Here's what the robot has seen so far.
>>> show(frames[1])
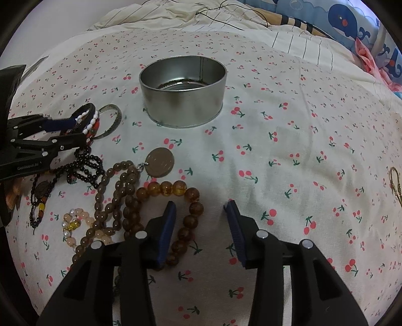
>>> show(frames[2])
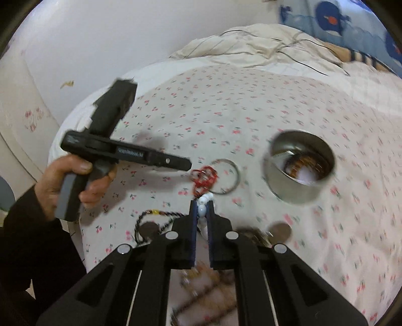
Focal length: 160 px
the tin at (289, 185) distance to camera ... 6 inches.
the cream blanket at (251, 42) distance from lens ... 21 inches.
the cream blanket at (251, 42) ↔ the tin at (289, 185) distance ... 29 inches.
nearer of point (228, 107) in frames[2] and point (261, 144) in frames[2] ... Point (261, 144) in frames[2].
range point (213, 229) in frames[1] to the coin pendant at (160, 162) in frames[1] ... 3 inches.
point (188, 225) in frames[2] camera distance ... 3 inches.
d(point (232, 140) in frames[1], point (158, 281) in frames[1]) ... 5 inches.
